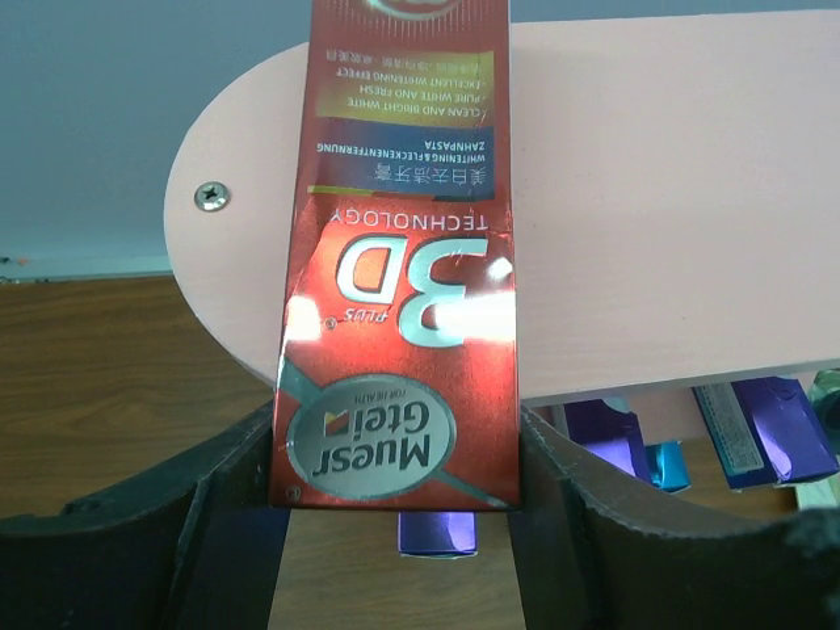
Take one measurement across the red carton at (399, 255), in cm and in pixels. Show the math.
Actual size ≈ 5.6 cm
Edges: (290, 255), (512, 255)
Size in pixels = 512 − 290 = 222 px
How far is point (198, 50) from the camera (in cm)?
36.2
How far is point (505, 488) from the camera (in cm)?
11.3
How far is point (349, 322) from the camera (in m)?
0.123
